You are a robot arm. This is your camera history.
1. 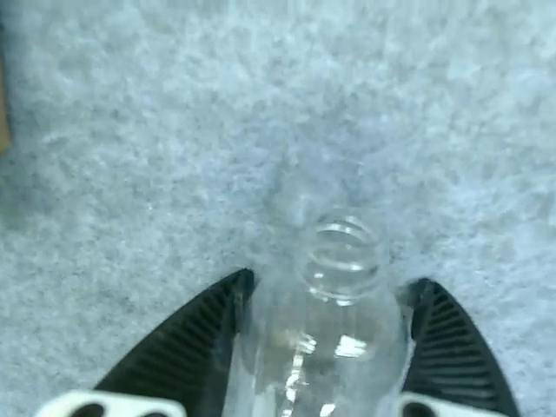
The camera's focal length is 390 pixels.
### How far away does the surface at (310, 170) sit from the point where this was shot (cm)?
about 9.9 centimeters

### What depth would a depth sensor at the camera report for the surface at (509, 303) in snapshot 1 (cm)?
about 11.4 centimeters

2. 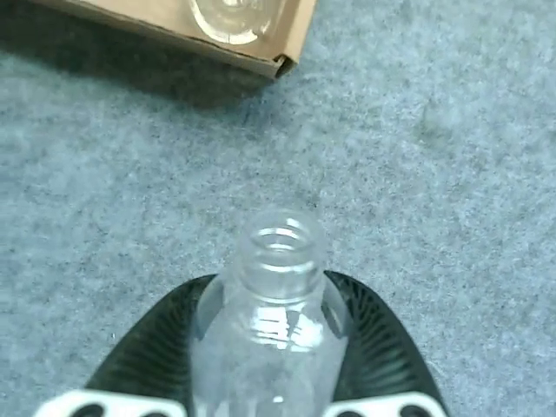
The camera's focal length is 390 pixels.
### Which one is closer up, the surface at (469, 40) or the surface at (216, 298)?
the surface at (216, 298)

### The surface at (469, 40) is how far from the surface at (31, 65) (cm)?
about 19.2 centimeters

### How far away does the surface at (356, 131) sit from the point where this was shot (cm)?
about 18.2 centimeters

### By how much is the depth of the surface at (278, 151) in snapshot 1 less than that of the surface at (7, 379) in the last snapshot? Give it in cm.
8.5 centimeters

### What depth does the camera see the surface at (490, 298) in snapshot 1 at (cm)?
about 11.3 centimeters

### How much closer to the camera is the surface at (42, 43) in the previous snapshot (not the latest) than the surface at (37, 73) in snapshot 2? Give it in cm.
7.4 centimeters

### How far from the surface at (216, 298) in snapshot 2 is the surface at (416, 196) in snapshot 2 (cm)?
about 11.6 centimeters

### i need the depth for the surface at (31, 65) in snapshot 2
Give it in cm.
about 16.3 centimeters

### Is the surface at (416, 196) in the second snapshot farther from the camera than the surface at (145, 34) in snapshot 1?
yes

